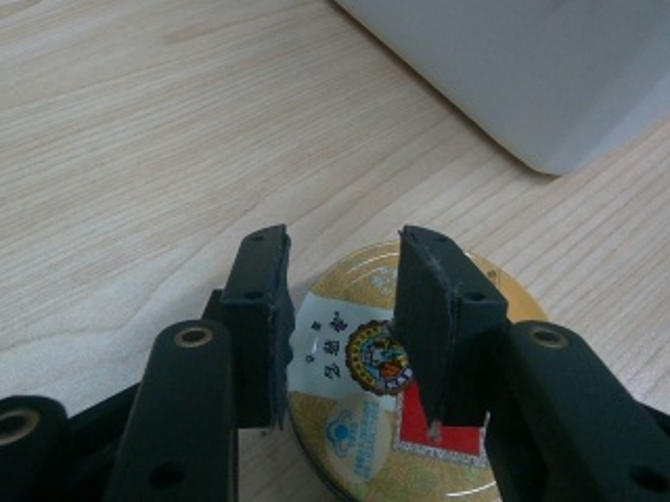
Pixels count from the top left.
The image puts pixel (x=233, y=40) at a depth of 8 in.
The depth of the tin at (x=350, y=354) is 4 in.
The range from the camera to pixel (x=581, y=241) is 7 in.
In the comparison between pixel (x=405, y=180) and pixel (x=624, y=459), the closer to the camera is pixel (x=624, y=459).
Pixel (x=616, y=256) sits 6 in from the camera.
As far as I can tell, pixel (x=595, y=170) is 7 in from the camera.
